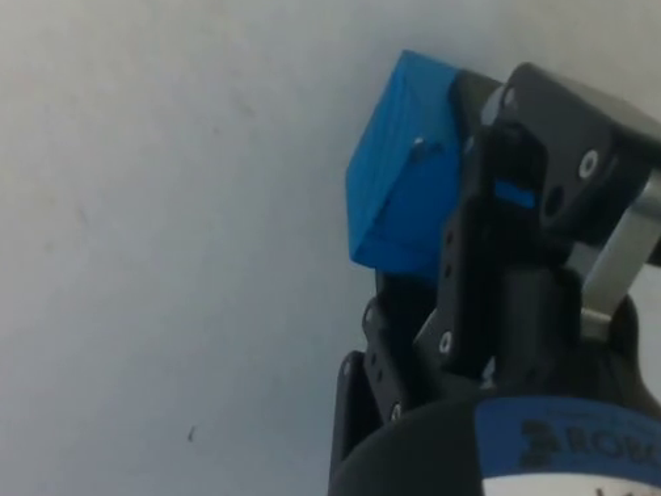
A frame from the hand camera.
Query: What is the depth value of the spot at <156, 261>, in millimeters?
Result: 386
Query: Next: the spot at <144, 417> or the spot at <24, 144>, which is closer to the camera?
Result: spot at <24, 144>
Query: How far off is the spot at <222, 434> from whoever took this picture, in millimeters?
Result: 480
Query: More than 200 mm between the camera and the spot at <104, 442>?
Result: Yes
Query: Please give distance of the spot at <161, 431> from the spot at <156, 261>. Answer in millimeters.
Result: 143
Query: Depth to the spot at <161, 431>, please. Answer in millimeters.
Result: 482
